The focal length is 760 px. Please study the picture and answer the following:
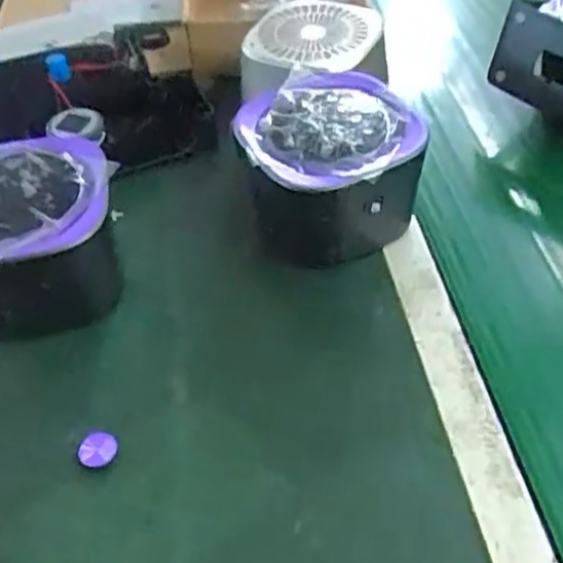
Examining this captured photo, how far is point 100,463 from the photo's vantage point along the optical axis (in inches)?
20.74

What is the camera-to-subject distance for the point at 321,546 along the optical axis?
1.565 ft

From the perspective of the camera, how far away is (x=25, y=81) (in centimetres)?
78.5

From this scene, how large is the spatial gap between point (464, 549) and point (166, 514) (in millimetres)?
190

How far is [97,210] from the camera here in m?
0.555

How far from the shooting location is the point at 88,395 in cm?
54.2

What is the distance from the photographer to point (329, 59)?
672 mm

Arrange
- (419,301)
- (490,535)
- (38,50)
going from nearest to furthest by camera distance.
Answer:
(490,535) < (419,301) < (38,50)

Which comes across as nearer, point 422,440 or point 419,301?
point 422,440

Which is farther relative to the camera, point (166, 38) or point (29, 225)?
point (166, 38)

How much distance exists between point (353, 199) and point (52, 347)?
246mm

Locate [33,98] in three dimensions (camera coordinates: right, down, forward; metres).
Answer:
(-0.253, -0.187, 0.779)

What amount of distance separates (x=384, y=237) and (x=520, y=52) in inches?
9.73

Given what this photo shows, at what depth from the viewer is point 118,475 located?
0.521 meters

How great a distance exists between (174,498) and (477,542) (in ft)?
0.645

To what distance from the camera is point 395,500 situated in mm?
496

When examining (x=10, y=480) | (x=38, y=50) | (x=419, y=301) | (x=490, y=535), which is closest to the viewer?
(x=490, y=535)

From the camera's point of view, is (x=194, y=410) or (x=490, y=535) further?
(x=194, y=410)

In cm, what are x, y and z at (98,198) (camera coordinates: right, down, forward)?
(-13.6, -6.1, 56.5)

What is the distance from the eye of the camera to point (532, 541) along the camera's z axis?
18.62 inches

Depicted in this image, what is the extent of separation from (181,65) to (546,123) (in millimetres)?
393

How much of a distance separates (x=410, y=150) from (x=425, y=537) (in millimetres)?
277

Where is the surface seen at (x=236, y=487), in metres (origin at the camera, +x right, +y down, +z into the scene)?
(-0.030, 0.138, 0.512)
